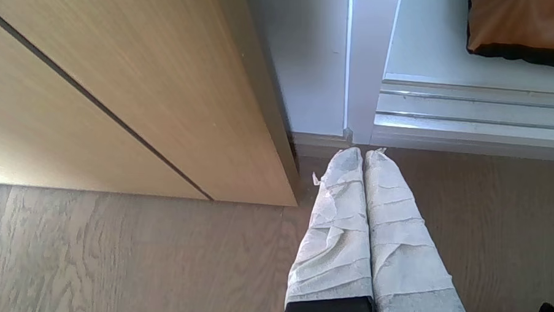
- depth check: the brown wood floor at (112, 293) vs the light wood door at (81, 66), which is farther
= brown wood floor
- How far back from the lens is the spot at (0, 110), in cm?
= 43.7
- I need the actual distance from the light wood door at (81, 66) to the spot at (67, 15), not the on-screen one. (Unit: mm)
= 65
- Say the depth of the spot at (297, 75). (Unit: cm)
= 52.1
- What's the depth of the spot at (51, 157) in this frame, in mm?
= 575
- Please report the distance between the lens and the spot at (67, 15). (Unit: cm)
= 27.2
